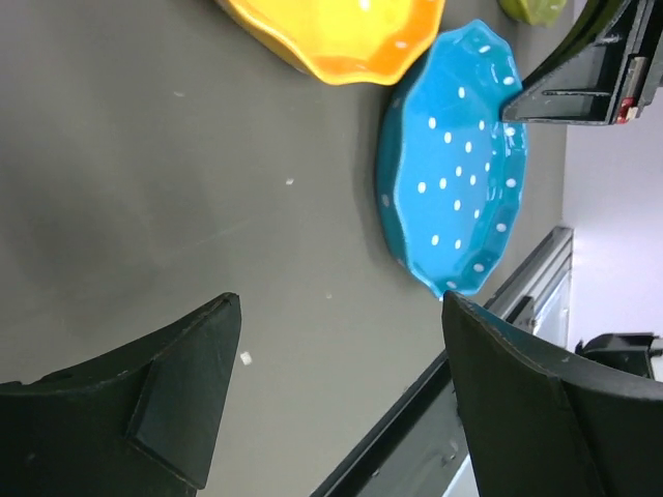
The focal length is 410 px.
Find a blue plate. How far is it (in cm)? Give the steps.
Position in the image: (452, 161)
Endpoints: (434, 293), (469, 22)
Apparent size = sqrt((469 - 434)**2 + (293 - 22)**2) = 273 px
Real size ~ 18.7 cm
Depth = focal length * real size / apparent size = 410 * 18.7 / 273 = 28.1 cm
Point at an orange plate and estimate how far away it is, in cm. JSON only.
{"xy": [346, 41], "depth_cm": 20.1}
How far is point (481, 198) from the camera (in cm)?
35.7
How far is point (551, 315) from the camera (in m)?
0.63
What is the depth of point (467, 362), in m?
0.12
